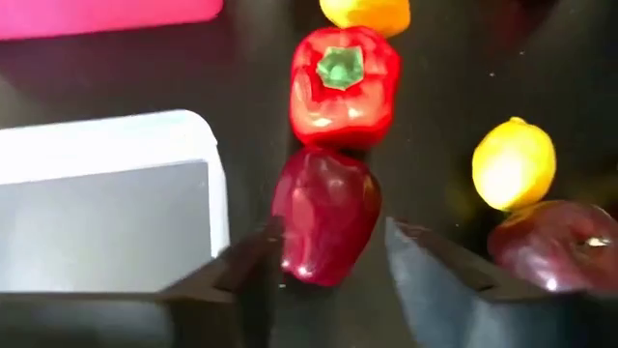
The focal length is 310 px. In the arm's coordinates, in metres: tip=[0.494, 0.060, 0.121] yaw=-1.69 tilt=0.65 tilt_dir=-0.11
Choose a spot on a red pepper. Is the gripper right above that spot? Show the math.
Red pepper: pixel (345, 85)
Going straight down, the gripper lands at: (332, 245)
Gap right in the image ≈ 0.010 m
Gap up in the image ≈ 0.095 m
Image right, in the arm's axes = (cos(yaw), sin(yaw)) = (cos(-1.69), sin(-1.69)) = (-0.119, -0.993)
Image up, in the arm's axes = (-sin(yaw), cos(yaw)) = (0.993, -0.119)
Move = gap right * image right + gap up * image up = 0.010 * (-0.119, -0.993) + 0.095 * (0.993, -0.119) = (0.093, -0.021) m
New position = tip + move = (0.494, 0.060) + (0.093, -0.021) = (0.587, 0.039) m
Distance to move = sqrt(0.093^2 + (-0.021)^2) = 0.095 m
Lined up (within 0.02 m)? 0.095 >= 0.02, so no
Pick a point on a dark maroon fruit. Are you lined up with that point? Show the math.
Dark maroon fruit: pixel (325, 215)
Going straight down, the gripper lands at: (332, 245)
Gap right in the image ≈ -0.003 m
Gap up in the image ≈ 0.016 m
Image right, in the arm's axes = (cos(yaw), sin(yaw)) = (cos(-1.69), sin(-1.69)) = (-0.119, -0.993)
Image up, in the arm's axes = (-sin(yaw), cos(yaw)) = (0.993, -0.119)
Move = gap right * image right + gap up * image up = -0.003 * (-0.119, -0.993) + 0.016 * (0.993, -0.119) = (0.016, 0.001) m
New position = tip + move = (0.494, 0.060) + (0.016, 0.001) = (0.510, 0.061) m
Distance to move = sqrt(0.016^2 + 0.001^2) = 0.016 m
Lined up (within 0.02 m)? 0.016 < 0.02, so yes
